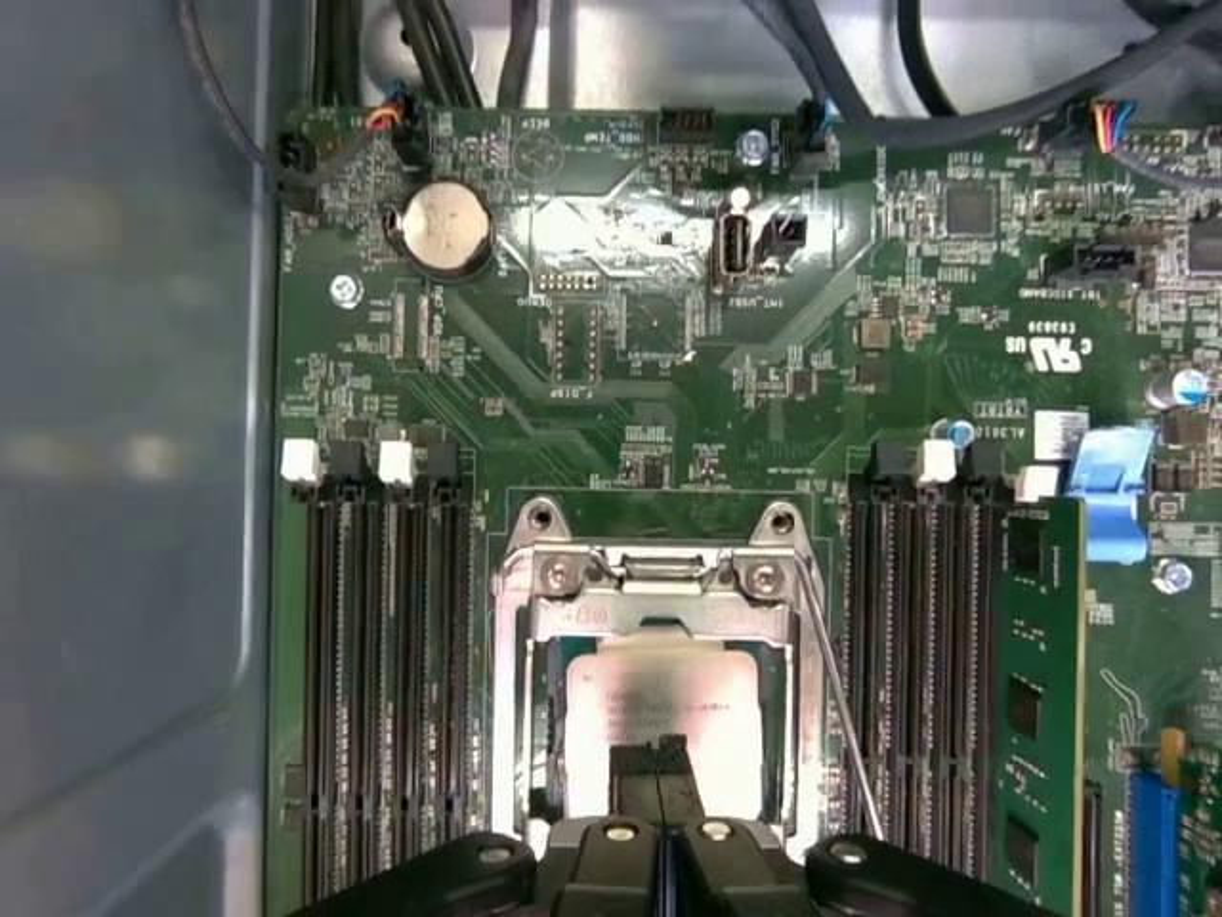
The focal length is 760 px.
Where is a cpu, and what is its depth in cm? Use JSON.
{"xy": [659, 694], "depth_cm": 16.7}
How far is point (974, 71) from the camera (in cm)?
19.2
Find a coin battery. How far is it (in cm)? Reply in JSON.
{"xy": [442, 230], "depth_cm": 17.1}
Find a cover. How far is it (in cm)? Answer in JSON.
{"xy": [569, 619], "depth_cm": 16.9}
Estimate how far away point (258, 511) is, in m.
0.17
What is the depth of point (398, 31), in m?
0.19
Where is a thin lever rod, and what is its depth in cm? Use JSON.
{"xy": [850, 738], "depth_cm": 17.3}
